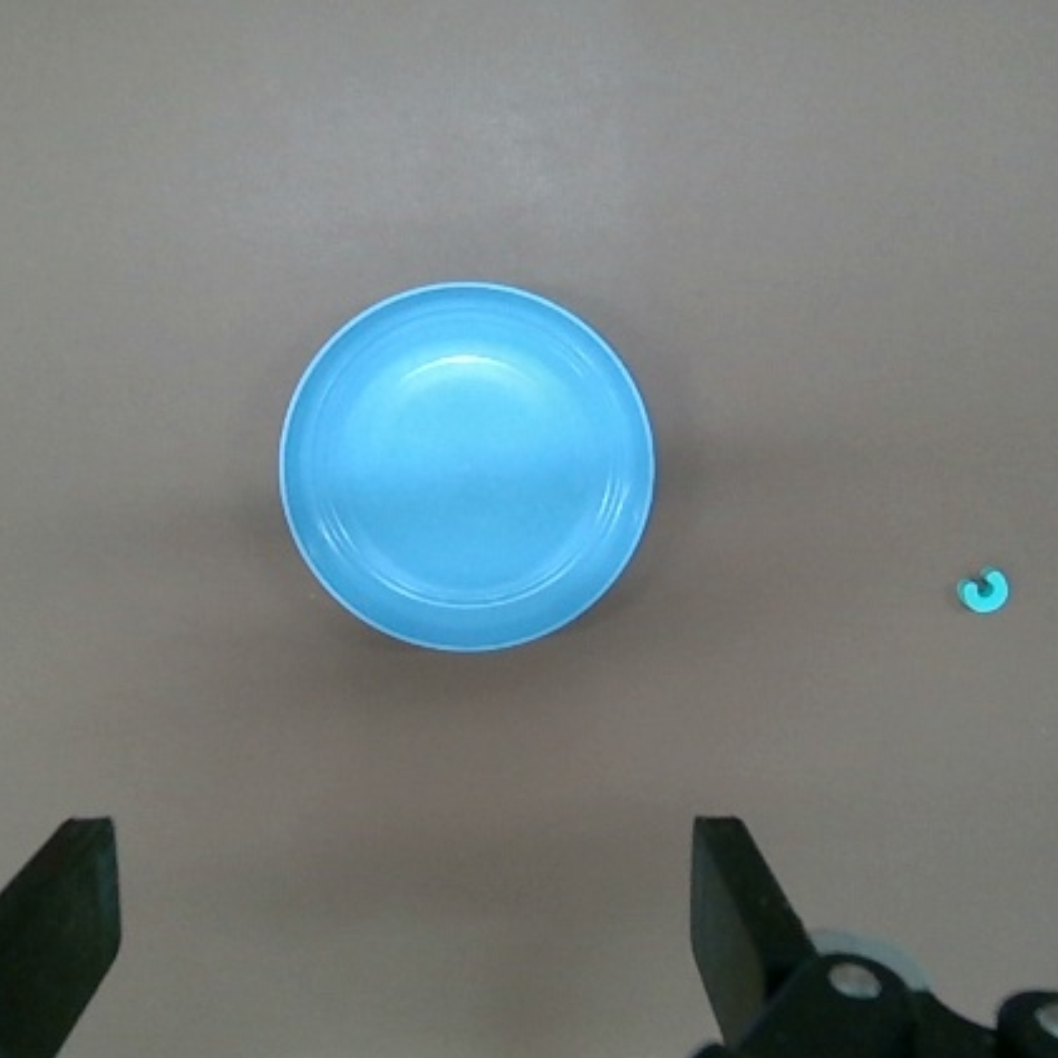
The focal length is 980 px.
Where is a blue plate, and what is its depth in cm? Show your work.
Pixel: (467, 467)
Endpoints: (278, 467), (653, 467)
Apparent size = 653 - 278 = 375 px
Real size ≈ 19.6 cm
Depth = focal length × real size / apparent size = 980 × 19.6 / 375 = 51.2 cm
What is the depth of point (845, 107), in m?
0.502
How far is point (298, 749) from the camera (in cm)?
56.2
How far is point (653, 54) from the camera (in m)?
0.498
